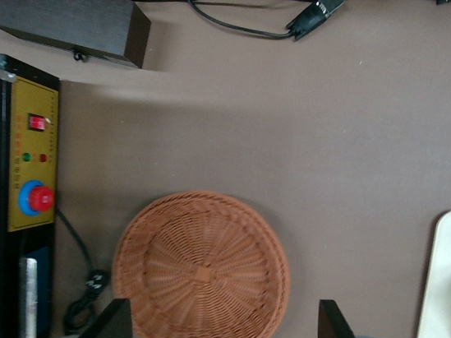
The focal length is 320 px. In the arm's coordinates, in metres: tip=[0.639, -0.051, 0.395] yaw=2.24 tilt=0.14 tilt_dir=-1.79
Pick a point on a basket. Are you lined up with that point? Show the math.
Basket: at (200, 269)
Spot straight below the gripper: (261, 222)
Error right in the picture ≈ -0.107 m
Error up in the picture ≈ -0.086 m
Picture right, in the arm's axes = (cos(yaw), sin(yaw)) = (cos(2.24), sin(2.24)) = (-0.620, 0.784)
Picture up, in the arm's axes = (-sin(yaw), cos(yaw)) = (-0.784, -0.620)
Move = error right · picture right + error up · picture up = -0.107 · (-0.620, 0.784) + (-0.086) · (-0.784, -0.620) = (0.134, -0.031) m
New position = tip + move = (0.639, -0.051) + (0.134, -0.031) = (0.773, -0.082) m
Length of the move = √(0.134² + (-0.031)²) = 0.138 m
Lined up (within 0.02 m)? 0.138 ≥ 0.02, so no
